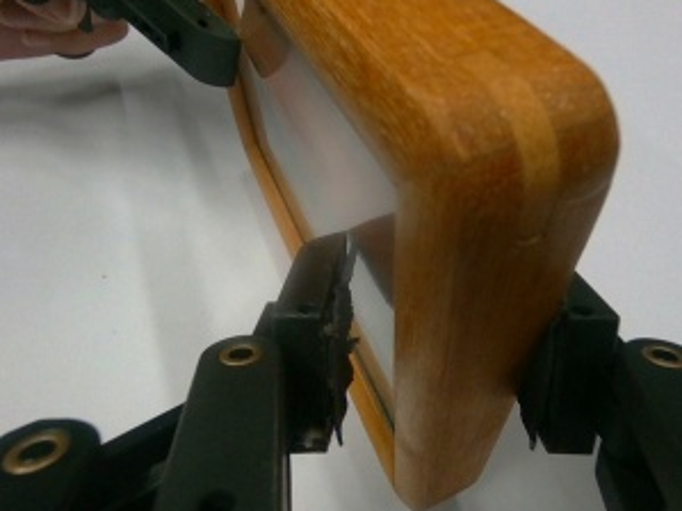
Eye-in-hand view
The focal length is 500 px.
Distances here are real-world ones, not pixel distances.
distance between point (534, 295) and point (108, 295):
17.0cm
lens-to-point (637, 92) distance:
25.0cm
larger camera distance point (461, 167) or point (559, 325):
point (559, 325)
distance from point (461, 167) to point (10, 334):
19.1cm
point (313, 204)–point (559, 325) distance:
8.4cm
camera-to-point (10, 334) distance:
18.4cm
